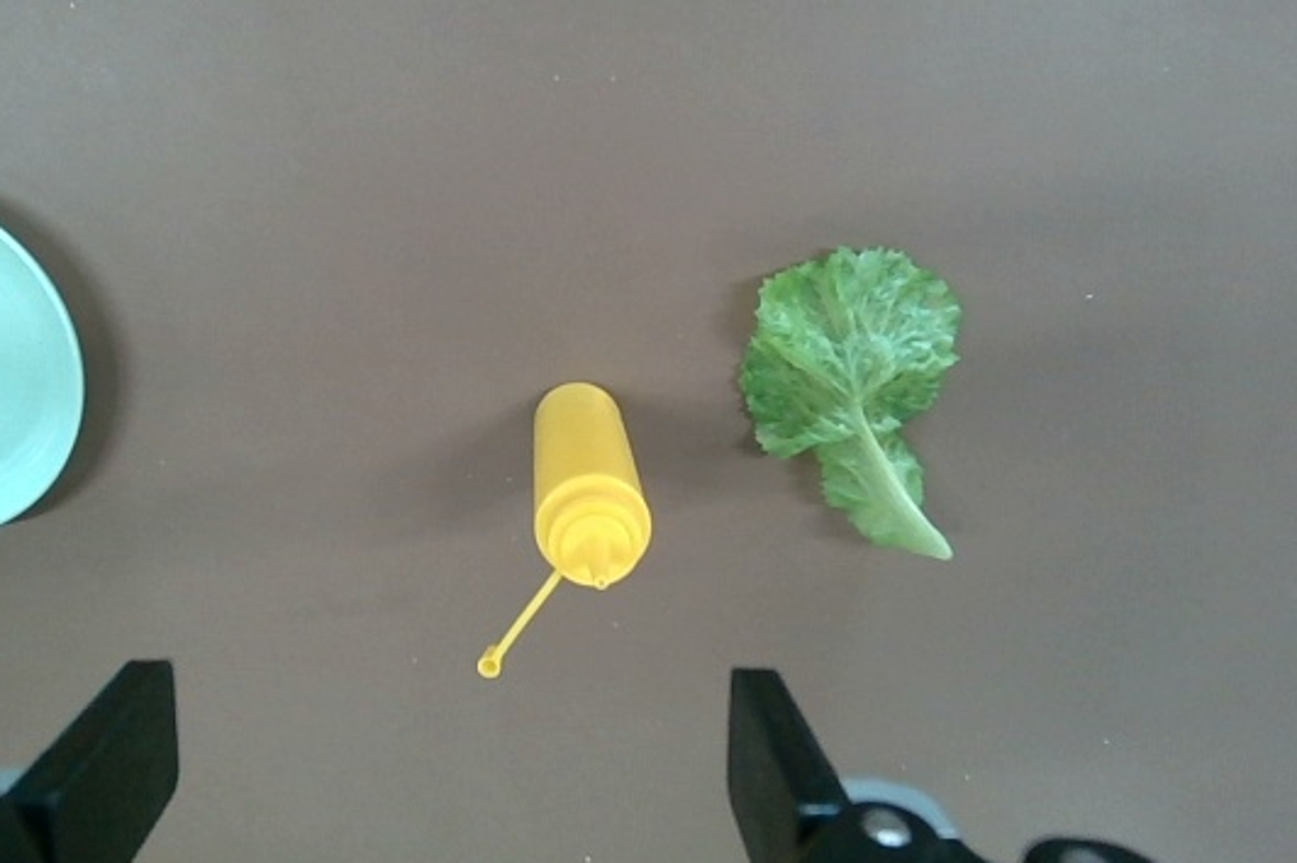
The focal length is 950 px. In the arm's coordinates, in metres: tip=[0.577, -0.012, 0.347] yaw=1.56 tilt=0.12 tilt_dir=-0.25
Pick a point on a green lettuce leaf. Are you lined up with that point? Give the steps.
Green lettuce leaf: pixel (849, 354)
Where the gripper would land: (514, 305)
Offset right in the picture: about 0.173 m
Offset up in the picture: about -0.024 m
Picture right, in the arm's axes = (cos(yaw), sin(yaw)) = (cos(1.56), sin(1.56)) = (0.011, 1.000)
Picture up, in the arm's axes = (-sin(yaw), cos(yaw)) = (-1.000, 0.011)
Move = offset right * picture right + offset up * picture up = 0.173 * (0.011, 1.000) + (-0.024) * (-1.000, 0.011) = (0.026, 0.173) m
Target = tip + move = (0.577, -0.012) + (0.026, 0.173) = (0.603, 0.161) m
Length of the move = sqrt(0.026^2 + 0.173^2) = 0.175 m
Lined up (within 0.02 m)? 0.175 >= 0.02, so no
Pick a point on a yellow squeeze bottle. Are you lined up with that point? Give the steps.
Yellow squeeze bottle: pixel (591, 510)
Where the gripper would land: (514, 305)
Offset right in the picture: about 0.034 m
Offset up in the picture: about -0.056 m
Picture right, in the arm's axes = (cos(yaw), sin(yaw)) = (cos(1.56), sin(1.56)) = (0.011, 1.000)
Picture up, in the arm's axes = (-sin(yaw), cos(yaw)) = (-1.000, 0.011)
Move = offset right * picture right + offset up * picture up = 0.034 * (0.011, 1.000) + (-0.056) * (-1.000, 0.011) = (0.056, 0.033) m
Target = tip + move = (0.577, -0.012) + (0.056, 0.033) = (0.633, 0.021) m
Length of the move = sqrt(0.056^2 + 0.033^2) = 0.065 m
Lined up (within 0.02 m)? 0.065 >= 0.02, so no
